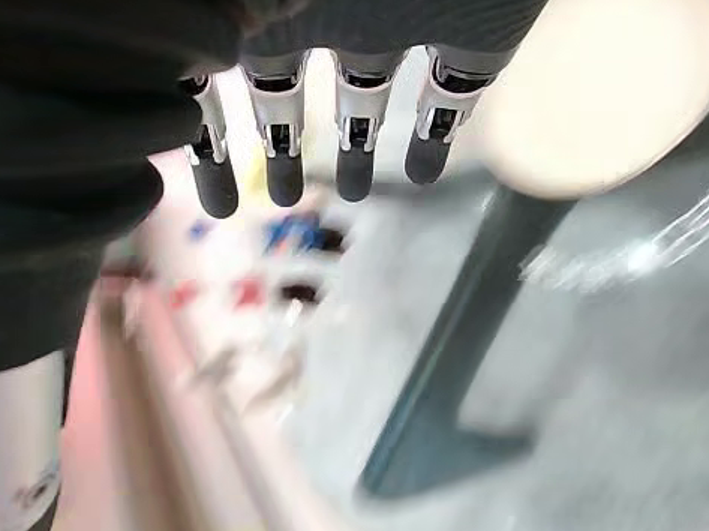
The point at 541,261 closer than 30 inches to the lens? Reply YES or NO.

YES

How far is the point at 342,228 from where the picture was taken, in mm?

about 794 millimeters

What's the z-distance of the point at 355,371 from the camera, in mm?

about 812 millimeters

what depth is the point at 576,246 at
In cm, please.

about 47.9 centimeters

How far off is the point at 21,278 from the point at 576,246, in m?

about 0.489 meters

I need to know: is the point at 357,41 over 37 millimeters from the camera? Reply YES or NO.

YES

